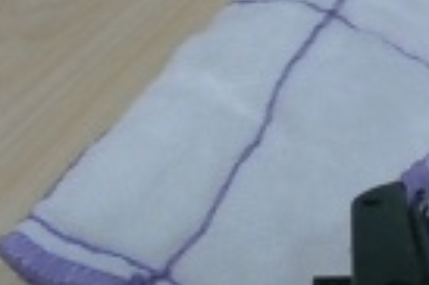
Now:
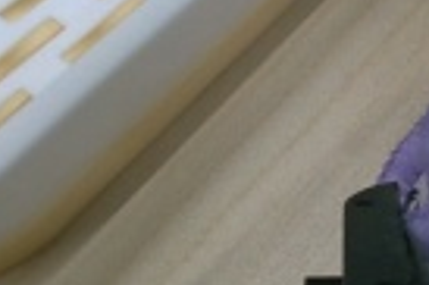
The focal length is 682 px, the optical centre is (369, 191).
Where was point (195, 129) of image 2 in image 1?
out of view
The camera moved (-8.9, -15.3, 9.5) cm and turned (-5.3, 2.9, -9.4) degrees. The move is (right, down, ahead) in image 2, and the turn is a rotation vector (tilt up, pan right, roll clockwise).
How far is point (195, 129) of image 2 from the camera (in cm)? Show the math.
Match in image 1: out of view, so can't triangulate
Depth by eye ~ 14.3 cm
